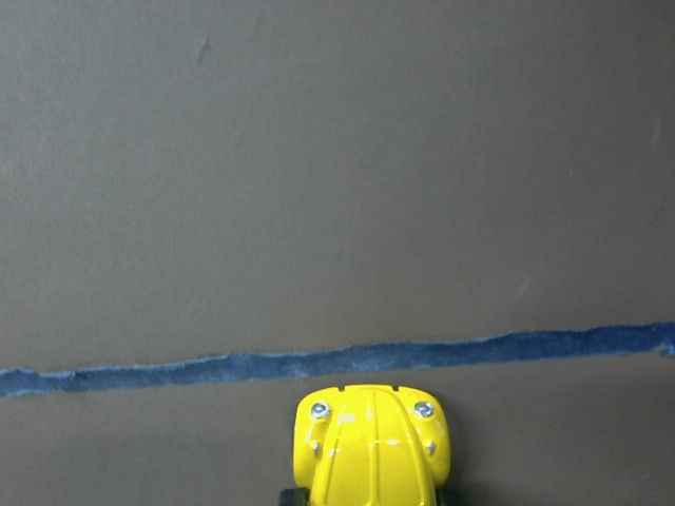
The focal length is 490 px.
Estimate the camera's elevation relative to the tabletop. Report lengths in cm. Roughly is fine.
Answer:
approximately 16 cm
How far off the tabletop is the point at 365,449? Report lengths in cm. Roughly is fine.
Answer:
approximately 3 cm
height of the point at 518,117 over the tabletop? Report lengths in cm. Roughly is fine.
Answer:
approximately 0 cm
